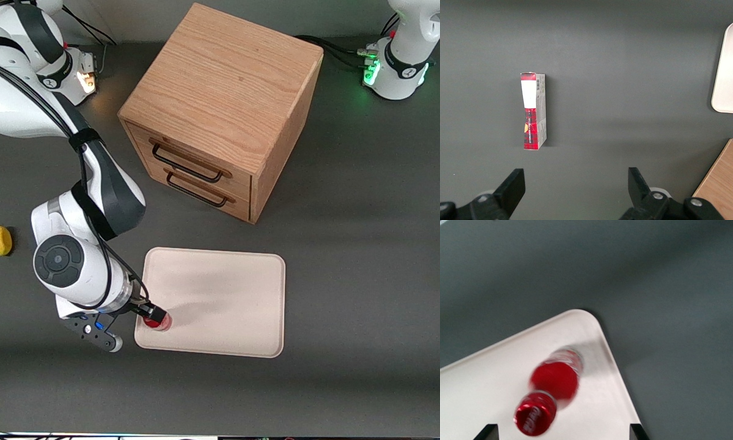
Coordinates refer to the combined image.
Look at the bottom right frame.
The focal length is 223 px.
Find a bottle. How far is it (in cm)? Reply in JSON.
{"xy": [545, 398], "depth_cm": 16.5}
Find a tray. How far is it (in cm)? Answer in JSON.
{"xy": [458, 404], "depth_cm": 35.0}
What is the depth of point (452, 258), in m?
0.319
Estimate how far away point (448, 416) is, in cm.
35.4
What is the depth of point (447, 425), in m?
0.356
